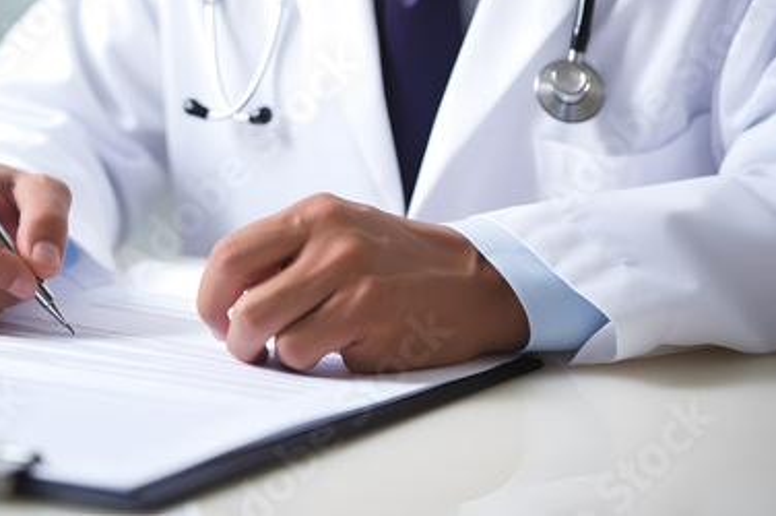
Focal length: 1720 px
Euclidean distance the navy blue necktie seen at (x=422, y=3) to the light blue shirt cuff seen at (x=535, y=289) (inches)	11.4
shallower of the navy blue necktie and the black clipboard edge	black clipboard edge
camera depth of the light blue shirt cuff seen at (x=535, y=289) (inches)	34.0
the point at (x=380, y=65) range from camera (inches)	43.7
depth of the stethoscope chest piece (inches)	41.1
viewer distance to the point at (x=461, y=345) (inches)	33.5
